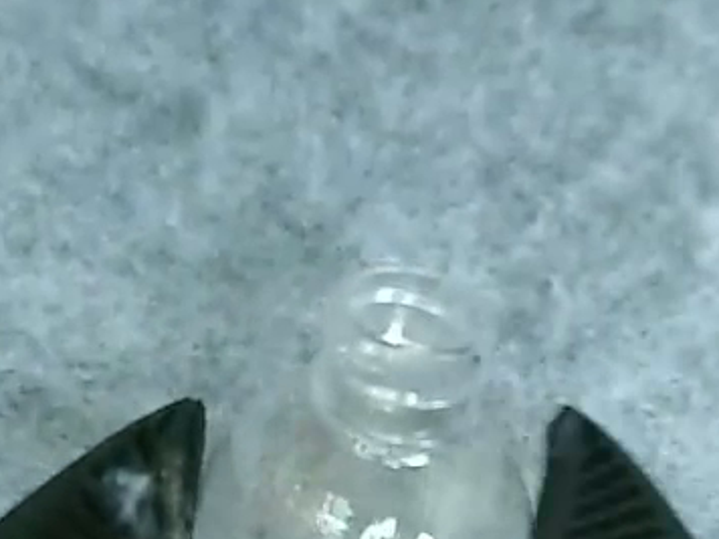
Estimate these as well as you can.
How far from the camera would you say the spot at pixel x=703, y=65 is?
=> It's roughly 0.105 meters from the lens.
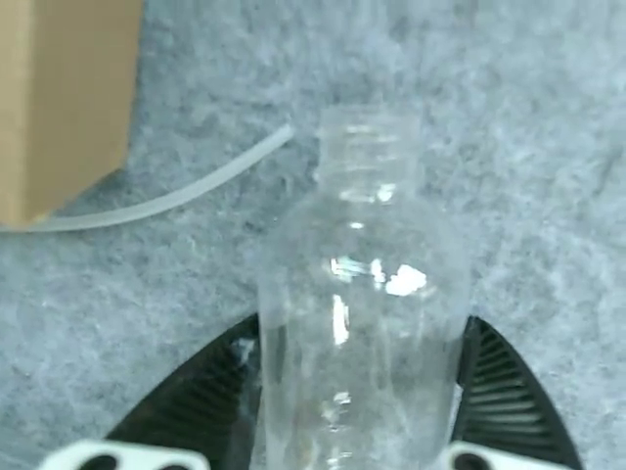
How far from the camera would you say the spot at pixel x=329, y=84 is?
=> It's roughly 0.094 meters from the lens.
